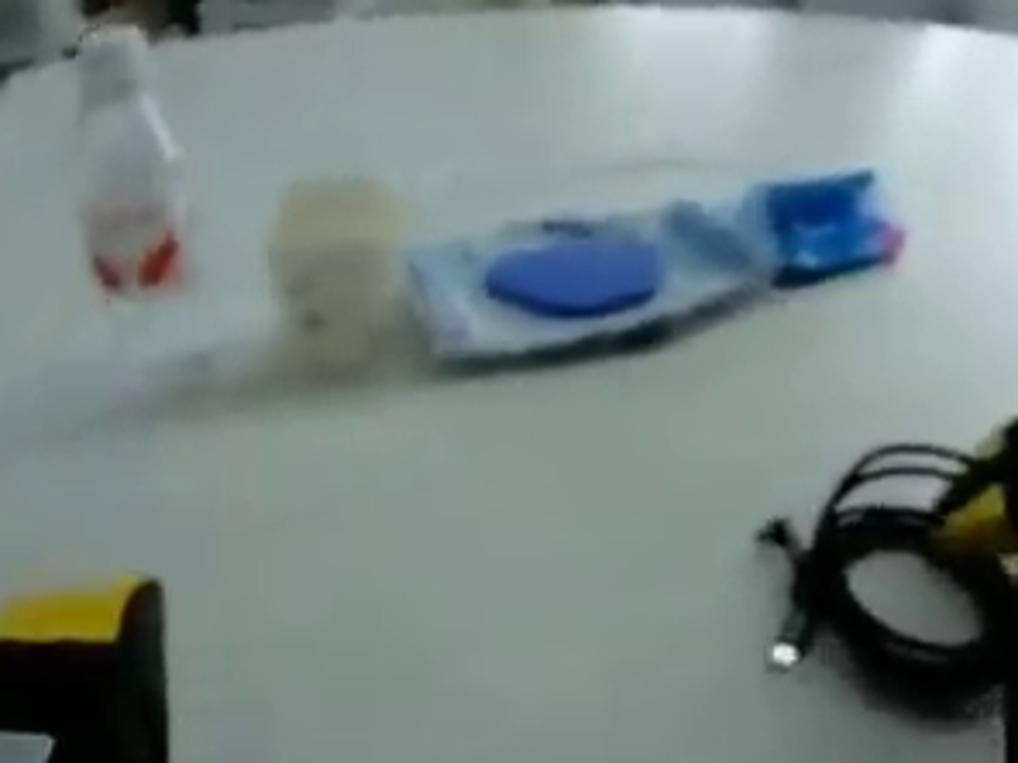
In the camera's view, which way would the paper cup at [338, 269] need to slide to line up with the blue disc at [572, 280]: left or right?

right

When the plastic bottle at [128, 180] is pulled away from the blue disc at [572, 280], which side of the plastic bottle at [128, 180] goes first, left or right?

left

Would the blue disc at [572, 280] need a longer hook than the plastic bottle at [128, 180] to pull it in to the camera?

yes

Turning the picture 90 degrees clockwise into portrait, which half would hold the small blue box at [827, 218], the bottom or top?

bottom

